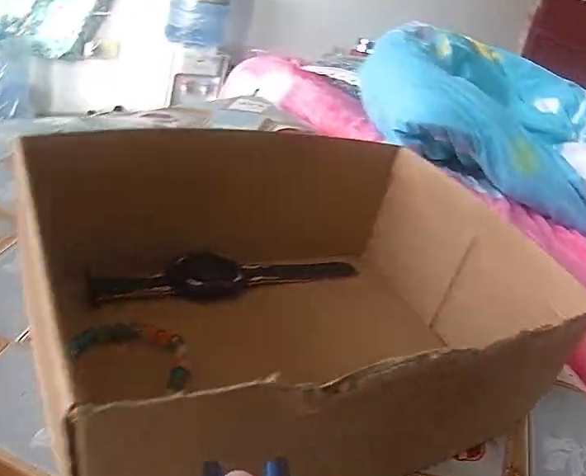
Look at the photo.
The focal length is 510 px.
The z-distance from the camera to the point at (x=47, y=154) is 28.2 centimeters.
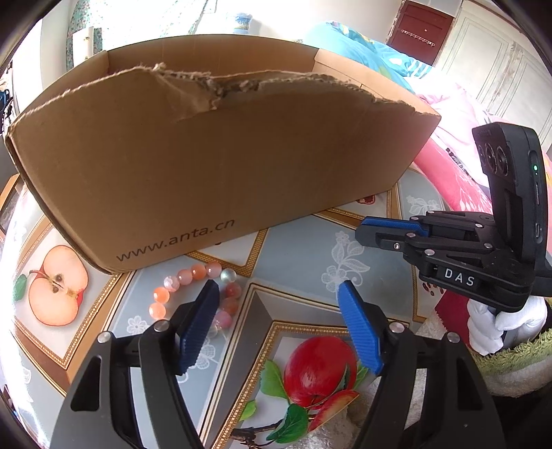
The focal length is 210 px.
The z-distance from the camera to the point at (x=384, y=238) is 15.3 centimeters.
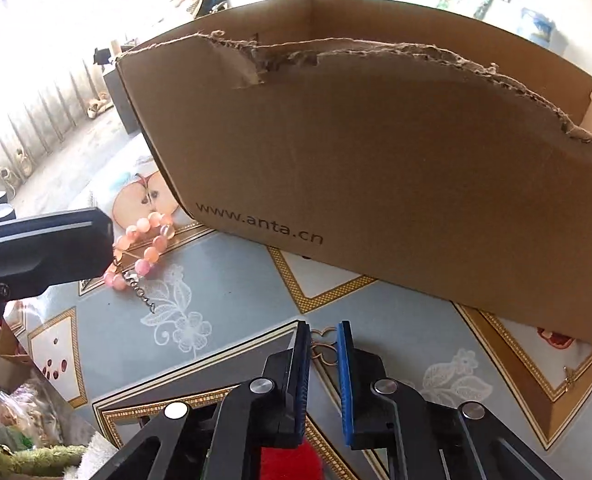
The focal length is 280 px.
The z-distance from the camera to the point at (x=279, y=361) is 9.0 centimeters.
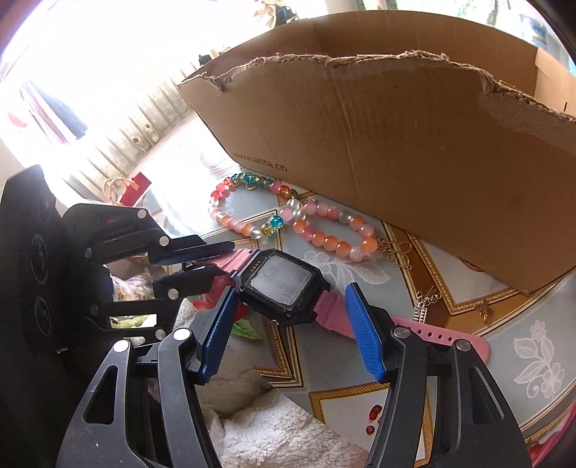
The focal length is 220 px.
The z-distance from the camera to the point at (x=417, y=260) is 15.3 centimeters.
